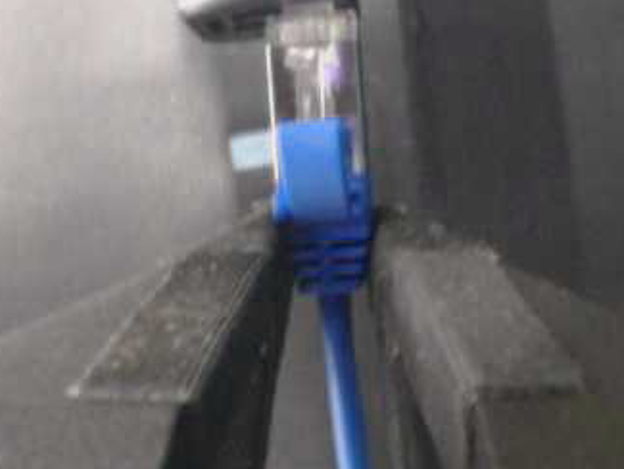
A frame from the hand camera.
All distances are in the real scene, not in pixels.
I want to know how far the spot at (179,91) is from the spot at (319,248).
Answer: 79 mm
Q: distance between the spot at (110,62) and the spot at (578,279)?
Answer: 94 mm
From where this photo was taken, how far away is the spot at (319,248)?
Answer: 161 mm
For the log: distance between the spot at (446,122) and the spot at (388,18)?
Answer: 22 mm
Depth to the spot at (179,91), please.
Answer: 230 mm
